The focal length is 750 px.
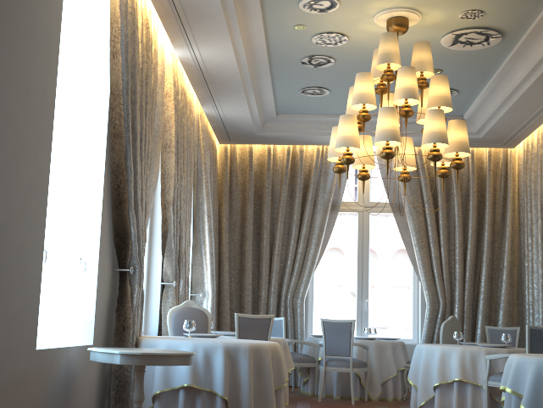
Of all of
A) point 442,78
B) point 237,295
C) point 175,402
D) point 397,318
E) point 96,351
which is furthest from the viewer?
point 397,318

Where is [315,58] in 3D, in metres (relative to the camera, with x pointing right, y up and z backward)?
(0.55, 1.82, -9.49)

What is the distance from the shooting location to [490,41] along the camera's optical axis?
345 inches

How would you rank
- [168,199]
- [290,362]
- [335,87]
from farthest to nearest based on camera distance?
[335,87]
[290,362]
[168,199]

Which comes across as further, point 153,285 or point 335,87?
point 335,87

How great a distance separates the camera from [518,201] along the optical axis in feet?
42.3

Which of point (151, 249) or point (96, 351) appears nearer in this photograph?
point (96, 351)

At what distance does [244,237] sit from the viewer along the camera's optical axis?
12.7 metres

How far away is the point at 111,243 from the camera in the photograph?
22.3 ft

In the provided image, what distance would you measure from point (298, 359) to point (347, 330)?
111 centimetres

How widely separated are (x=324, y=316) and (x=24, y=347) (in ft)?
49.2

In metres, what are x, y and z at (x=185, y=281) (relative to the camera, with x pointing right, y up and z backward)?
(-1.10, -0.98, -9.46)

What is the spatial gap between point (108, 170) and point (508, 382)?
3.93m

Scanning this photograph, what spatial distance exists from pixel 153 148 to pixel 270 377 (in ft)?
9.27

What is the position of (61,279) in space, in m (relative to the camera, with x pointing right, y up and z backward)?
(-1.81, -0.65, -6.38)

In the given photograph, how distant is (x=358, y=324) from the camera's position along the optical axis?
1290cm

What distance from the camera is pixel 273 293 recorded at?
1250 cm

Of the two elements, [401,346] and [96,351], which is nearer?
[96,351]

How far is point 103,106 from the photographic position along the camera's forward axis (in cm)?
661

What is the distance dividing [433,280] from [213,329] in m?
3.73

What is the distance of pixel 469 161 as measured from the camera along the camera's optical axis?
42.2 feet

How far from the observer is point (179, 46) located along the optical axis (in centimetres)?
845

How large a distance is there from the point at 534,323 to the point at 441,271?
1.62 meters
